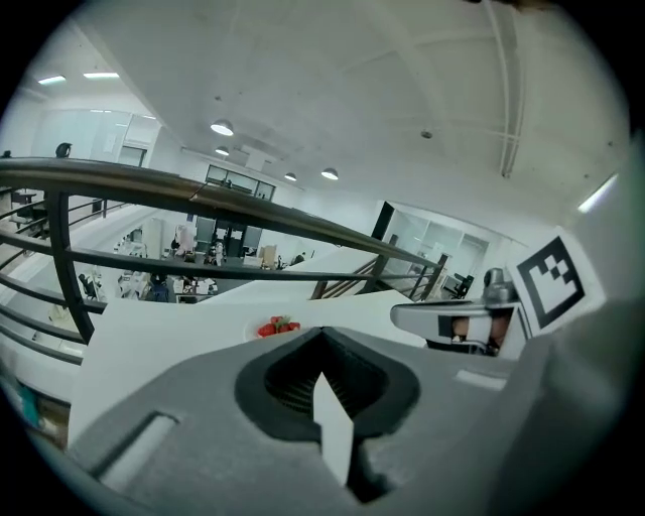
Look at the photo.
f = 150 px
> How far off is the railing at (203, 192) from whoever took this picture?
about 0.30 metres
> I'd like the distance from the camera to pixel (333, 182).
about 5.86 metres
> As seen in the photo, which lies farther from the camera: pixel (200, 342) or pixel (349, 239)?
pixel (349, 239)
> Pixel (347, 156) closer than 10 metres to the lens?
yes
> Which of pixel (408, 166) or pixel (217, 225) is the shorter distance from the camera?
pixel (408, 166)
